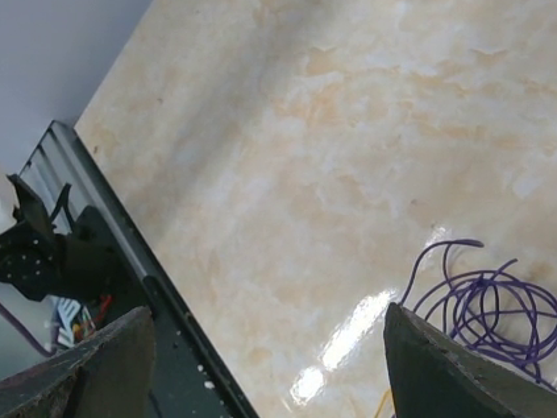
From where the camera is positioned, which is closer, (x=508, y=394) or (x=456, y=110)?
(x=508, y=394)

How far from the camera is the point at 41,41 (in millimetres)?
686

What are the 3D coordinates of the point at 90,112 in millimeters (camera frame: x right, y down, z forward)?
(-251, -127, 699)

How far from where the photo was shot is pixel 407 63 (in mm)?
403

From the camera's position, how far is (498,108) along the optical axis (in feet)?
1.134

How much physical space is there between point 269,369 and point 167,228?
196 mm

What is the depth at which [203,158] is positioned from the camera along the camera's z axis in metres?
0.521

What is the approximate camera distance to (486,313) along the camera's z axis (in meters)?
0.306

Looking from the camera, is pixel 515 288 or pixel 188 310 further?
pixel 188 310

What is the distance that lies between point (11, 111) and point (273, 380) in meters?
0.556

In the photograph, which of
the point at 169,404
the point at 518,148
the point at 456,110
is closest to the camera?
the point at 518,148

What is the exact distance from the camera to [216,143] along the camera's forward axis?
515 mm

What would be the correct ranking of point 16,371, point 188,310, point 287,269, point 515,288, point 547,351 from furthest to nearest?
point 16,371 > point 188,310 > point 287,269 > point 515,288 > point 547,351

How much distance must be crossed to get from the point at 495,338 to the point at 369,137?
17.8cm

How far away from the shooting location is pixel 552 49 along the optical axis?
13.23 inches

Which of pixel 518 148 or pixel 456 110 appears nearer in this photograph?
pixel 518 148

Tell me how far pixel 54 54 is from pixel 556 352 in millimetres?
684

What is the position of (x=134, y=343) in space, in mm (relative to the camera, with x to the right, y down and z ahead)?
(-35, 33, 123)

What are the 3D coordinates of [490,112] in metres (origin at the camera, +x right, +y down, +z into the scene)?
(0.142, -0.064, 0.348)

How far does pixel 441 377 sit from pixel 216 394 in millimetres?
348

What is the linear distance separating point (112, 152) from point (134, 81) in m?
0.094

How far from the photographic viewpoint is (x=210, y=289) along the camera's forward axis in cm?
45.7

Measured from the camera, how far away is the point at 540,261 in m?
0.298
